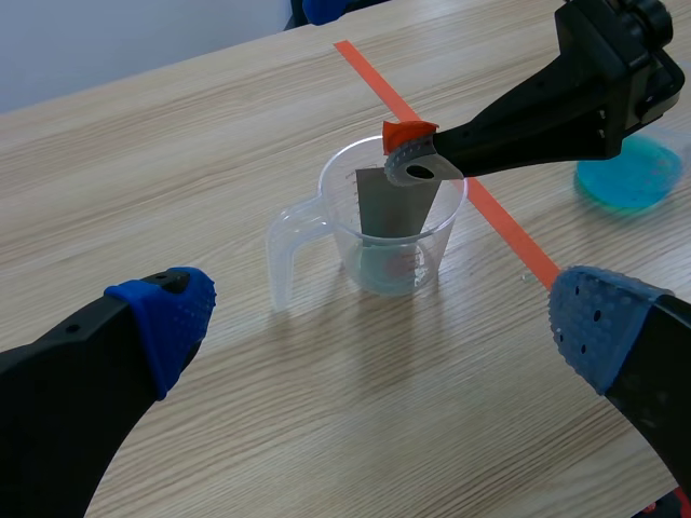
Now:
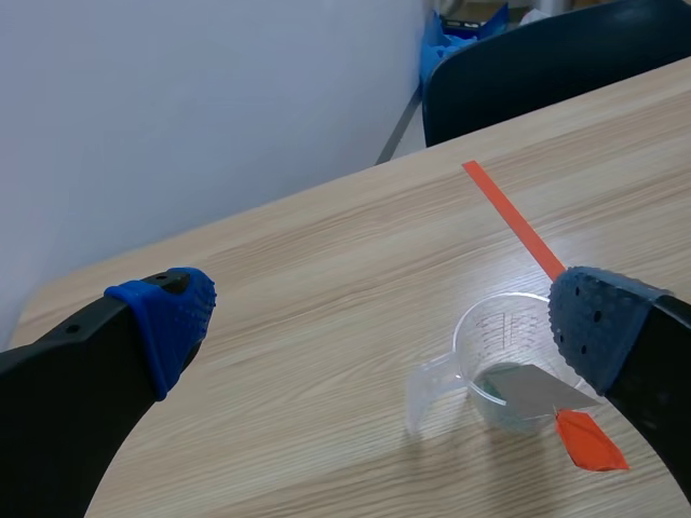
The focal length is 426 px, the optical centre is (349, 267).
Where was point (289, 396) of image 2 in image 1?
hidden
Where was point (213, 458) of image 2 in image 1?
hidden
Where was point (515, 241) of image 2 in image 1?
[390, 116]
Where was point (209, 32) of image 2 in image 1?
out of view
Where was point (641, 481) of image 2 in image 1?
[512, 327]
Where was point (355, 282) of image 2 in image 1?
[212, 163]
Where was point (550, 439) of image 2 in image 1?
[427, 301]
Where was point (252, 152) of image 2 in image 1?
[90, 49]
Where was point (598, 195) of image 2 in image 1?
[471, 74]
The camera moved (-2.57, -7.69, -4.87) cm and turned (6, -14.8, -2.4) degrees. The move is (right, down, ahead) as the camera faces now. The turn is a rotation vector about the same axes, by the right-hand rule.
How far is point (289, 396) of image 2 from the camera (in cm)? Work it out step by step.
Match in image 1: hidden, so can't triangulate
Depth by eye ~ 41.9 cm
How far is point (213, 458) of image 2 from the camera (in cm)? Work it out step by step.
Match in image 1: hidden, so can't triangulate
Depth by eye ~ 39.6 cm
